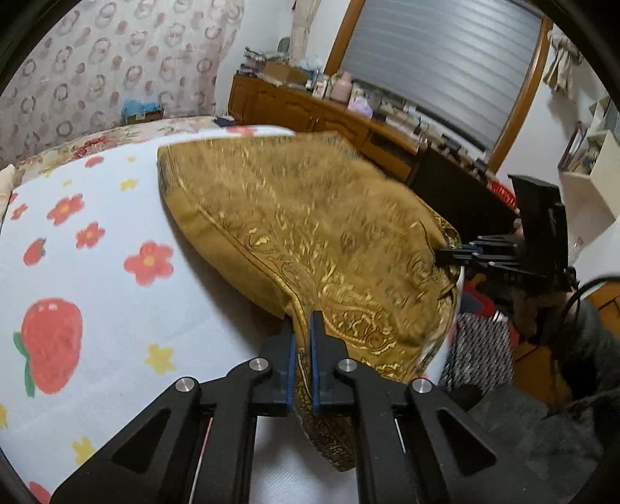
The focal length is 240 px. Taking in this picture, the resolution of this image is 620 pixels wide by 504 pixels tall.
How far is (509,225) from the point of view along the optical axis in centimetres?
59.6

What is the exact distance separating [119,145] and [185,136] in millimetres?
863

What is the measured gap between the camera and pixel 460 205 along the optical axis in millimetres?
664

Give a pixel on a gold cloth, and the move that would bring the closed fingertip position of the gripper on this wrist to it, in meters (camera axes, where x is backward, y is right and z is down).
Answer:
(294,217), offset (-0.071, -0.008, -0.072)

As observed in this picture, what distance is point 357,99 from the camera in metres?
1.21

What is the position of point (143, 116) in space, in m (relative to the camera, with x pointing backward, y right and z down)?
(-1.195, -1.147, -1.037)

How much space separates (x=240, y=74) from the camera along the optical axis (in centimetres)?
156.9

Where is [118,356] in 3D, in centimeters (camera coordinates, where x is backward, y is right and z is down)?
(-10.7, -11.5, 5.9)

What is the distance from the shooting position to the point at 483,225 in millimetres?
657

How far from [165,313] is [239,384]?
101 mm

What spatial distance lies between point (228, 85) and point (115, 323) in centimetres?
228.2

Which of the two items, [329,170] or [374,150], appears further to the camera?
[374,150]

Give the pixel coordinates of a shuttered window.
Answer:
(438, 62)

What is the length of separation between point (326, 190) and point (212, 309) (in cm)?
17.4

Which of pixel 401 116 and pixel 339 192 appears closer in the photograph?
pixel 339 192

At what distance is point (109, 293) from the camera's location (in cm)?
13.0

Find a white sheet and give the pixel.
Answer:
(96, 279)

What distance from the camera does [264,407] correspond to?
6.6cm

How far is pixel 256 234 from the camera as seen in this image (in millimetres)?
148

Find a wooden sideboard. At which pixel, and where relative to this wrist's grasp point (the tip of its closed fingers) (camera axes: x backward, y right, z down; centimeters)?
(310, 113), offset (-118.1, 4.2, -97.1)
